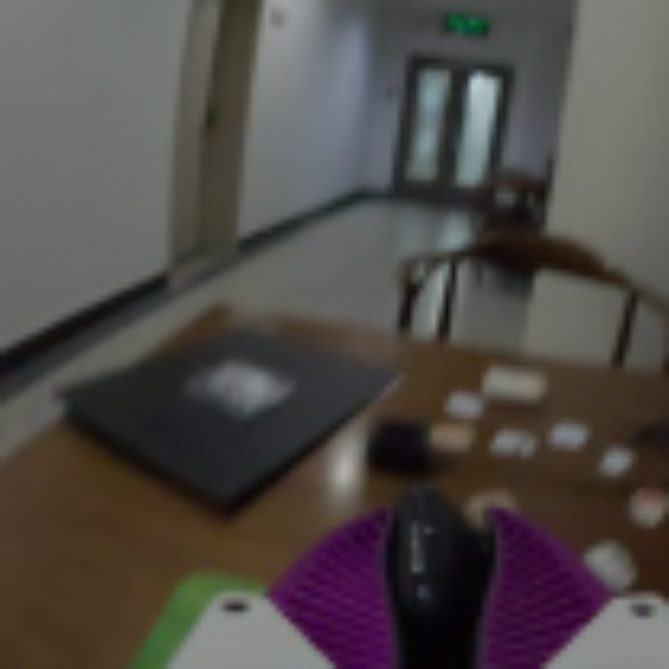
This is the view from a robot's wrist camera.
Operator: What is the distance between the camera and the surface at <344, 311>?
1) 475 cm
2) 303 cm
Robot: 2
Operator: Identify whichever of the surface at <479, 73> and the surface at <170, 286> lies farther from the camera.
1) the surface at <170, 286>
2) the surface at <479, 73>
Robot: 2
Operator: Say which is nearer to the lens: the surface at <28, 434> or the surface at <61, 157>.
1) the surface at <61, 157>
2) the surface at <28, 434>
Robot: 2
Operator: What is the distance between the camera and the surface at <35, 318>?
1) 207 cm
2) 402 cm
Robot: 1
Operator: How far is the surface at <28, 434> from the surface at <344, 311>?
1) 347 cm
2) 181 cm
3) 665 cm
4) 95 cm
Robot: 2
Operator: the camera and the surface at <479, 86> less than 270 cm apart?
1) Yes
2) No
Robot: 2
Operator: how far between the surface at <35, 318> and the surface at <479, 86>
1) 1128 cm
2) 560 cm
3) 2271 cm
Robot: 2
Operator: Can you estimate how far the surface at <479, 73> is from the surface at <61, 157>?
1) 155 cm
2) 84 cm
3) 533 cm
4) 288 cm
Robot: 3
